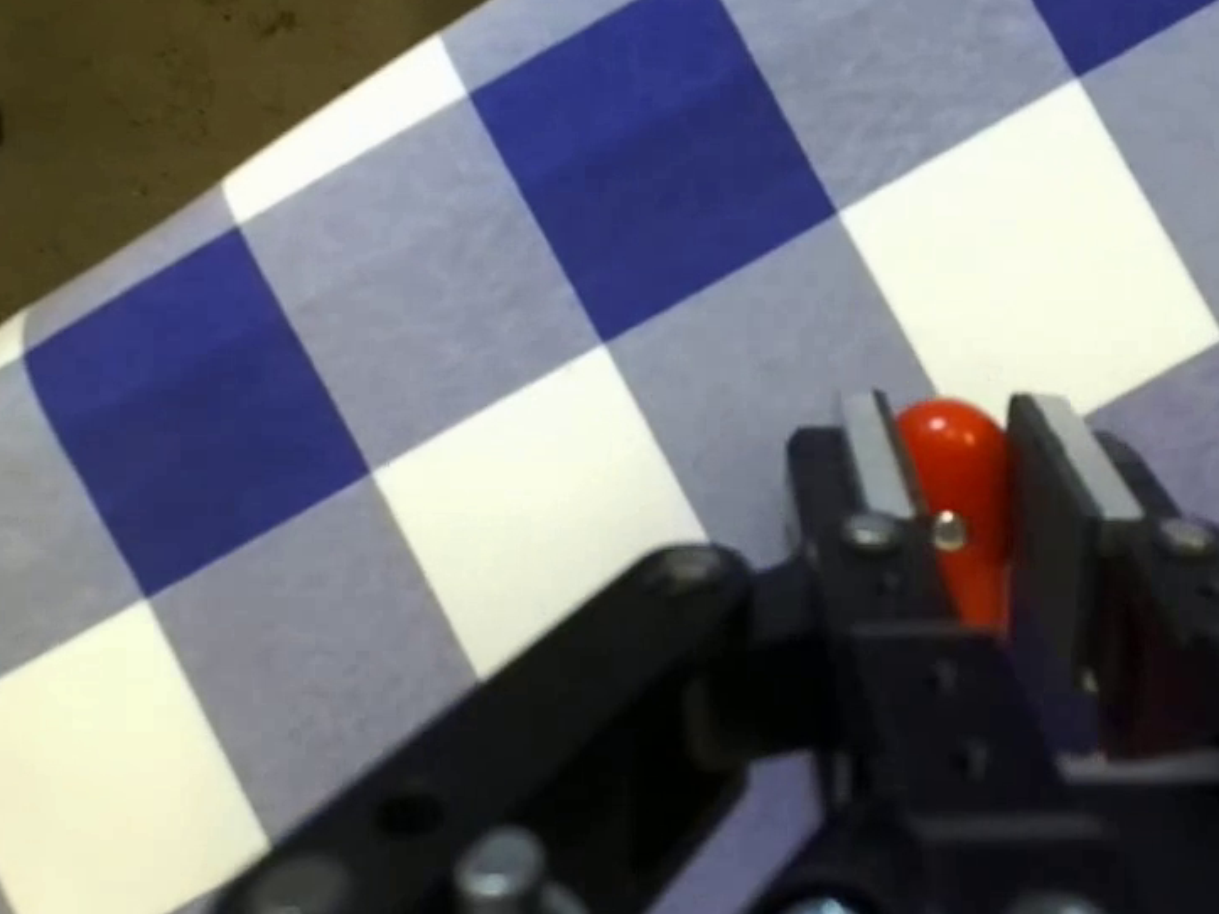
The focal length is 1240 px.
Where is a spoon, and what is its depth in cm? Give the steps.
Pixel: (958, 476)
Edge pixels: (941, 398), (1008, 614)
Apparent size = sqrt((1008 - 941)^2 + (614 - 398)^2) = 226 px
Physical size ≈ 3.1 cm
Depth = focal length * physical size / apparent size = 1240 * 3.1 / 226 = 17.0 cm
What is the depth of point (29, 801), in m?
0.196
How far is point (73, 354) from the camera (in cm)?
19.7
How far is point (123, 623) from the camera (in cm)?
19.6
